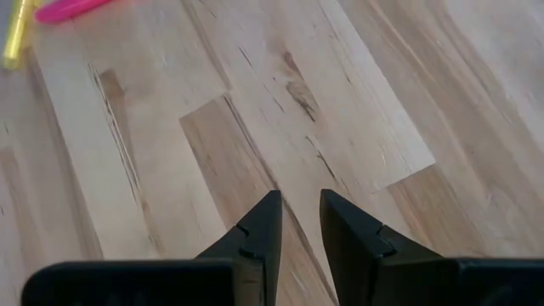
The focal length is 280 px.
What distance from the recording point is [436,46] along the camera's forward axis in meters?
0.166

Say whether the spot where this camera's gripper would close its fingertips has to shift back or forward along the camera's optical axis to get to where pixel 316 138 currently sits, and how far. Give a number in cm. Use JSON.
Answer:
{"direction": "forward", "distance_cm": 6.3}

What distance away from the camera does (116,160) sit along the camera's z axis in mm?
195

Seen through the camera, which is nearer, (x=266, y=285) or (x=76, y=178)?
(x=266, y=285)

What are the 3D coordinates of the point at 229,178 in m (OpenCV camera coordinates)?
(-0.031, 0.016, 0.178)

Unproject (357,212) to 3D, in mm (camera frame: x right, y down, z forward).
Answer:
(24, 18, 82)

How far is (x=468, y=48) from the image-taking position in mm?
162

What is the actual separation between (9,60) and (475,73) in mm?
334

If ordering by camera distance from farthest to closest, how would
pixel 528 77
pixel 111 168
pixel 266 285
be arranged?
pixel 111 168, pixel 528 77, pixel 266 285

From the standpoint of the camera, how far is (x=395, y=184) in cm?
16.1

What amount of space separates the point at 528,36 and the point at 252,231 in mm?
195

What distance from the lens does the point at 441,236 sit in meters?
0.153

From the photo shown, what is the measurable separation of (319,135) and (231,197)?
0.068 metres

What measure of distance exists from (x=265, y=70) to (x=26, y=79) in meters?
0.196

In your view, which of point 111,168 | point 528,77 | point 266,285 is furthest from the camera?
point 111,168

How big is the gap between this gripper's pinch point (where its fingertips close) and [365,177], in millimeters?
69

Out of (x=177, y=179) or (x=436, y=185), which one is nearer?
(x=436, y=185)

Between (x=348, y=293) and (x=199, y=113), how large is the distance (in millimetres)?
150

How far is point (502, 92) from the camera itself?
0.513 feet

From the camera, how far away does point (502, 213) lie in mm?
149

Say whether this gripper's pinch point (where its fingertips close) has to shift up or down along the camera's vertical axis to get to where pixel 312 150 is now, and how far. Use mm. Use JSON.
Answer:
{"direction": "up", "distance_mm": 20}

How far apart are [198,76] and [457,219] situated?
0.184 meters

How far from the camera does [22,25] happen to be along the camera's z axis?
0.219m

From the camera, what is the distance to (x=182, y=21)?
0.652 ft

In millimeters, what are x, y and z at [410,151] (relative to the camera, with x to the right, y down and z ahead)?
(78, -1, 161)

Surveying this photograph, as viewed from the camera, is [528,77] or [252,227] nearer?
[252,227]

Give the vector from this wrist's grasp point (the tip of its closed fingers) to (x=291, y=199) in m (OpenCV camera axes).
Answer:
(-0.002, 0.010, 0.061)
